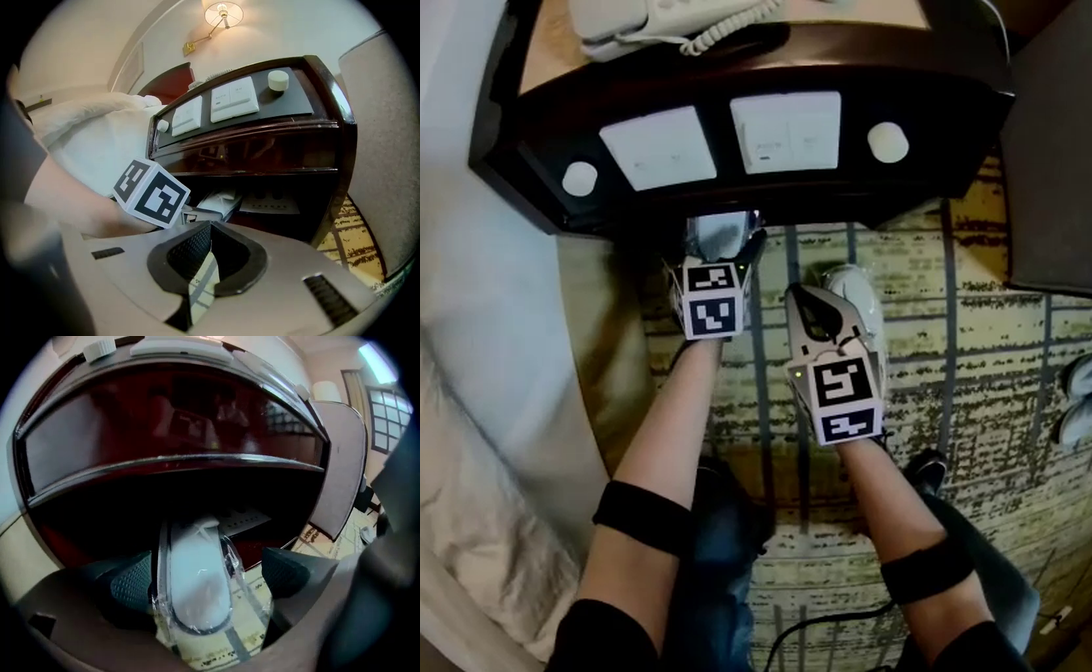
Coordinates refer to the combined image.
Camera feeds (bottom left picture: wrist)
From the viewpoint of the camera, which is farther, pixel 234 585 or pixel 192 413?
pixel 234 585

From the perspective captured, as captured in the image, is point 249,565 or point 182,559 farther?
point 249,565

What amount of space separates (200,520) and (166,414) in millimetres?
162

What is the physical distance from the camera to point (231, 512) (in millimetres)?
321

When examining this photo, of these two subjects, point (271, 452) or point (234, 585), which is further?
point (234, 585)

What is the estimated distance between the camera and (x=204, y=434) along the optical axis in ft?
0.156

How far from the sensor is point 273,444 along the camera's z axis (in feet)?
0.210

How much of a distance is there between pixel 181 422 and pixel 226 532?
23.8 centimetres

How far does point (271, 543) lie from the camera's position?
0.204 m

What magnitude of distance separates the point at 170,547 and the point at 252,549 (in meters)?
0.174

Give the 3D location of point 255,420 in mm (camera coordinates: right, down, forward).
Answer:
(32, -55, 52)

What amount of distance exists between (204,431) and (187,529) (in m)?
0.110

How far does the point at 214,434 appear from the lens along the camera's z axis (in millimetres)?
49

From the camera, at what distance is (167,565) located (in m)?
0.093

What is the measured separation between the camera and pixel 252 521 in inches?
11.16

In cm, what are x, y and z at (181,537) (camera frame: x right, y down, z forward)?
(-3.3, 4.4, 11.7)

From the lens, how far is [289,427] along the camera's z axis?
0.063 meters
